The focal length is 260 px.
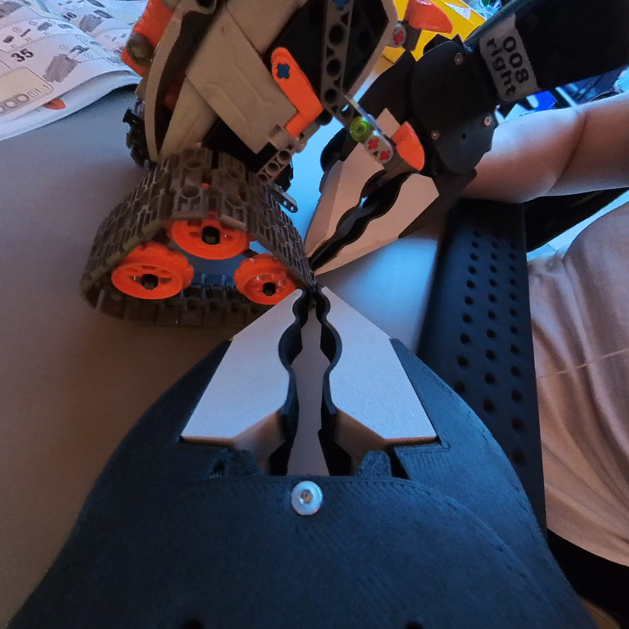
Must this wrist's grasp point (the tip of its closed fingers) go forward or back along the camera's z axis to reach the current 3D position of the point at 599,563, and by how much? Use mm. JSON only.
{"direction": "forward", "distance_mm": 126}

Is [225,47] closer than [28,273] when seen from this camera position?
Yes

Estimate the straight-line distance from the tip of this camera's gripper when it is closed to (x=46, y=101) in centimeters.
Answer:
23.1

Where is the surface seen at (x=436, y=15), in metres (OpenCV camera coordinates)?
(0.071, -0.173, 0.153)

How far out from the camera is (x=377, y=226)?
0.169 meters

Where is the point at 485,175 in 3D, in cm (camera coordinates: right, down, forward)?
(19.8, -16.1, 30.5)

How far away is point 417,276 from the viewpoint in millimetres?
250

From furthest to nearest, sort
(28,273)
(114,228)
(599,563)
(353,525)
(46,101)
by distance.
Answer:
(599,563) → (46,101) → (28,273) → (114,228) → (353,525)

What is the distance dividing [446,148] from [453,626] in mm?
208

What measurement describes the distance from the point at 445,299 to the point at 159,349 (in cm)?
21.3

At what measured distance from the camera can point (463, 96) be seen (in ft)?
0.533

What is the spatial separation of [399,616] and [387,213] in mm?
173

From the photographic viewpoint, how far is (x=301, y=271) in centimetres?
12.8

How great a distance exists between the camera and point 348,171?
15.5 cm

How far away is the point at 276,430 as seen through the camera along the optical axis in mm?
71

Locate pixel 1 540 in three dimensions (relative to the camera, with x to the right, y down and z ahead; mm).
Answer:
(-114, 82, 96)

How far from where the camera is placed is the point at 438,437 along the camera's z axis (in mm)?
64

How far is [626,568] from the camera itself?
26.9cm

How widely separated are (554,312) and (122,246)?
366 mm

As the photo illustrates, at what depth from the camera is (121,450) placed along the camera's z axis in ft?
0.205

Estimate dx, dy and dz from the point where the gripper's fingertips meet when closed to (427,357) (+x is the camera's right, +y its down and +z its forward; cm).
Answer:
(8.3, 4.6, 3.9)

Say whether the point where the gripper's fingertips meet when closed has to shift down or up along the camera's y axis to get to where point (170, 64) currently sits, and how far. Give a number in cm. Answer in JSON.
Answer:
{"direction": "up", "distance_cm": 7.1}

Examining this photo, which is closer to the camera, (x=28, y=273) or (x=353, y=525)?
(x=353, y=525)

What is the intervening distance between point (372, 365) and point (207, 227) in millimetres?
85

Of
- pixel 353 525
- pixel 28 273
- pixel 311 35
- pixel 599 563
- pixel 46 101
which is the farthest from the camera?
pixel 599 563

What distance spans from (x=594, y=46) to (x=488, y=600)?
0.626 ft

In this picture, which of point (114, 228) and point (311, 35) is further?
point (114, 228)
